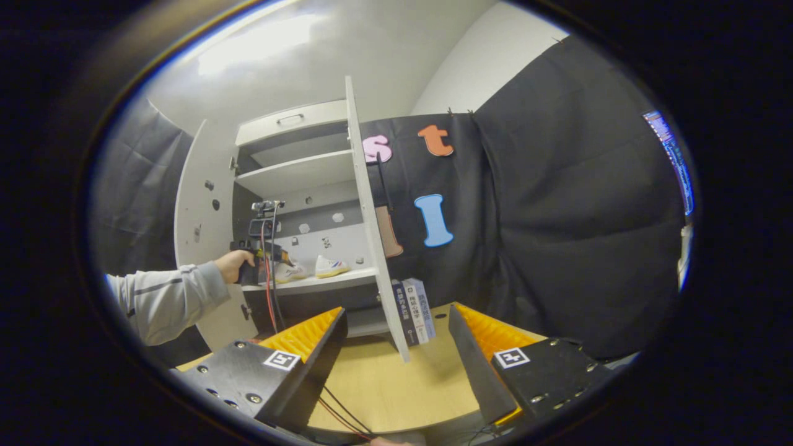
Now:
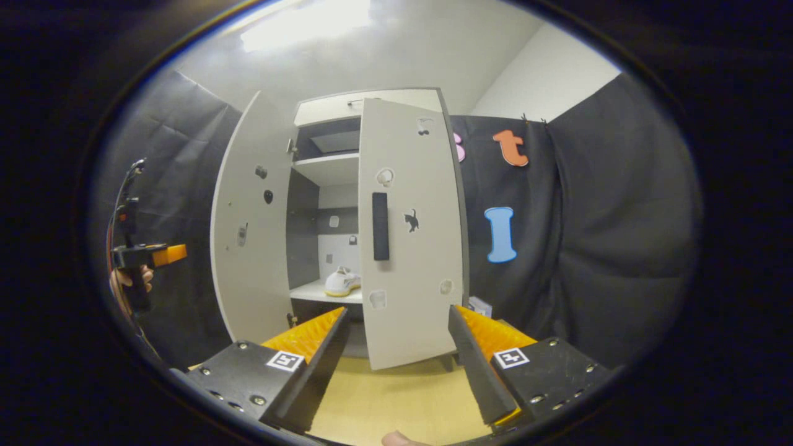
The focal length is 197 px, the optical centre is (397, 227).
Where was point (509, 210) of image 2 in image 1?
[438, 197]
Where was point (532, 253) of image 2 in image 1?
[469, 233]
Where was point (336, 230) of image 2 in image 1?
[279, 234]
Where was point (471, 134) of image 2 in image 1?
[396, 134]
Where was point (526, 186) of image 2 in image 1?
[453, 173]
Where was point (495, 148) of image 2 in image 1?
[420, 143]
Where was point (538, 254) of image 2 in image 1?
[476, 233]
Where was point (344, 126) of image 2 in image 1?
[276, 141]
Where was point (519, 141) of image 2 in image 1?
[443, 133]
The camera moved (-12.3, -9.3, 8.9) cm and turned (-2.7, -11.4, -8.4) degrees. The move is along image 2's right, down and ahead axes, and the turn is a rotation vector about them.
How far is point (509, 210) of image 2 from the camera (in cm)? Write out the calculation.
Match in image 1: (438, 197)
Lens distortion: too large to triangulate
Depth: about 93.5 cm
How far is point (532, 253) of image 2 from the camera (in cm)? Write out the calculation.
Match in image 1: (469, 233)
Lens distortion: too large to triangulate
Depth: about 89.1 cm
